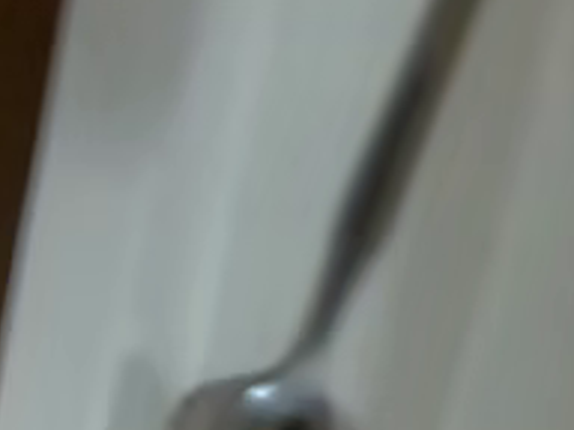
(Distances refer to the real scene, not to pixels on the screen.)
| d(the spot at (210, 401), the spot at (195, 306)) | 2.0 centimetres |
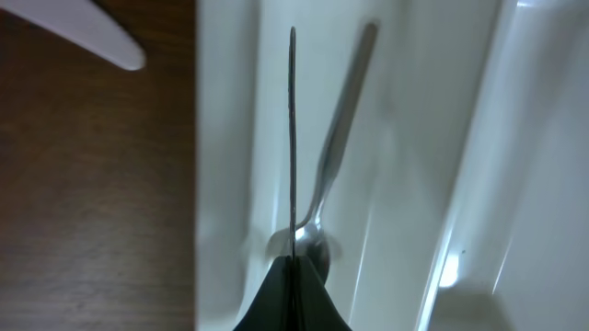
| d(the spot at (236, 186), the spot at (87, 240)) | 9.0 centimetres |
